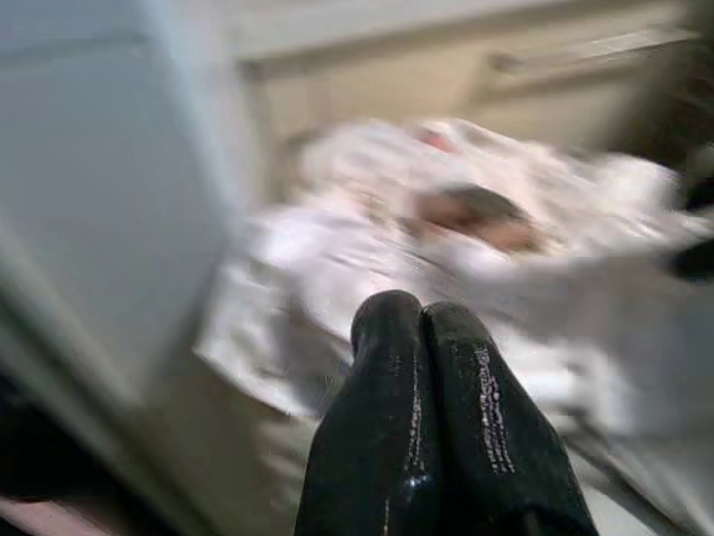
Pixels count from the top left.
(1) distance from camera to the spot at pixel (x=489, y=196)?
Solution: approx. 397 mm
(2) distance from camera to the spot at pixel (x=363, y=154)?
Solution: approx. 426 mm
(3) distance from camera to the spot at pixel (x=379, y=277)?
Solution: approx. 308 mm
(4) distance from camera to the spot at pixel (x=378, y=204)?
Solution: approx. 414 mm
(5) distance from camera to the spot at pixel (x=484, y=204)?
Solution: approx. 392 mm
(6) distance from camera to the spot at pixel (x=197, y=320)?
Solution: approx. 352 mm
